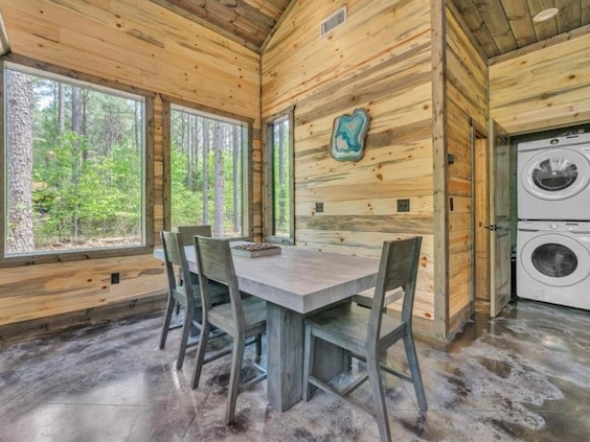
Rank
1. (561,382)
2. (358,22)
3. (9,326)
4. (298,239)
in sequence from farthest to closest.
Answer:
(298,239)
(358,22)
(9,326)
(561,382)

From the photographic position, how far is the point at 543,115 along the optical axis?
3154 mm

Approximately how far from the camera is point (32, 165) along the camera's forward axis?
2741 millimetres

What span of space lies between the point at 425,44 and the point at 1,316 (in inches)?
170

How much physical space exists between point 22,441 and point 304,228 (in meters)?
2.88

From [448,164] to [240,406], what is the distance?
7.72 feet

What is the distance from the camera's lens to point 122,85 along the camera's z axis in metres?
3.19

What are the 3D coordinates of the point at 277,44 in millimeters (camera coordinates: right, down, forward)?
(-238, -2478, 4120)

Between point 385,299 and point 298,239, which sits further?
point 298,239

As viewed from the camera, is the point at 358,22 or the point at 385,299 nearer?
the point at 385,299

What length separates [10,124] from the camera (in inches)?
104

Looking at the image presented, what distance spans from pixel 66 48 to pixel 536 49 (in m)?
4.86

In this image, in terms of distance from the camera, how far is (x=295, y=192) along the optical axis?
3.85 metres

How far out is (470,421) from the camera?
150cm

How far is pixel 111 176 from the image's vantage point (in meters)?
3.18

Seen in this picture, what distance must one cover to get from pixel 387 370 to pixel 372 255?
1.40 m

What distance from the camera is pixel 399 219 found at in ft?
8.88

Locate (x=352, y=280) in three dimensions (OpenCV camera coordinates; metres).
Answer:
(0.27, 0.28, 1.40)

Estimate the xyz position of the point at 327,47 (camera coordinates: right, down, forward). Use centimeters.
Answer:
(38, -201, 339)

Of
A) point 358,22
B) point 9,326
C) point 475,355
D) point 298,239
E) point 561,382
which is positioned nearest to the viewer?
point 561,382

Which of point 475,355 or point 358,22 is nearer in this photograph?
point 475,355

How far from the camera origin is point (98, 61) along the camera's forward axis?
10.0 feet

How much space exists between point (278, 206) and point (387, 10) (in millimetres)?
2608
